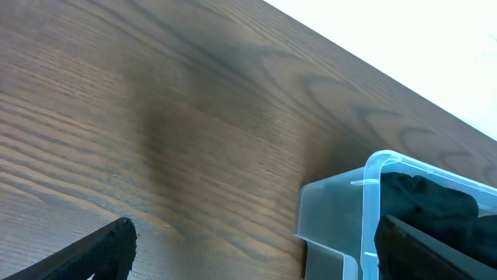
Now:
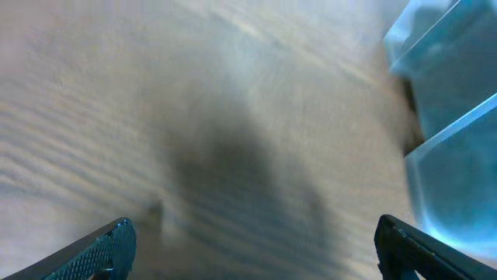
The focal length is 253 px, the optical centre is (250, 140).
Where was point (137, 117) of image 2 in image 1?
out of view
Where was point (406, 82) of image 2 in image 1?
[307, 245]
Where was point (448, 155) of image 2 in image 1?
out of view
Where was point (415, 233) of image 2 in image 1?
on the gripper
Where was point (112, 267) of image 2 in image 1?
on the gripper
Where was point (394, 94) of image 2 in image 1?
[292, 263]
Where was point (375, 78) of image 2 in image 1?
[278, 250]
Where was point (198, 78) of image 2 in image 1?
out of view
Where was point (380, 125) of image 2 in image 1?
out of view
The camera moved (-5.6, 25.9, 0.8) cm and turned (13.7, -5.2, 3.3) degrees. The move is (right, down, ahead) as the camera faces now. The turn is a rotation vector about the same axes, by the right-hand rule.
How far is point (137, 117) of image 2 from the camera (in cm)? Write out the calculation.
Match in image 1: out of view, so can't triangulate
Depth ≈ 15.9 cm
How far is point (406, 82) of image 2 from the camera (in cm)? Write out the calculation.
Match in image 1: (307, 245)
Lens distortion: small
Corrected for the turn = (307, 245) rotated by (-13.7, 5.2, -3.3) degrees = (351, 325)
Disparity in y = 325 − 82 = 243 px
Pixels from centre = 325 − 140 = 185 px
Depth = (focal length × move down − pixels from centre × move ahead) / disparity = (253 × 25.9 − 185 × 0.8) / 243 = (6552.7 − 148) / 243 = 6404.7 / 243 = 26.4 cm
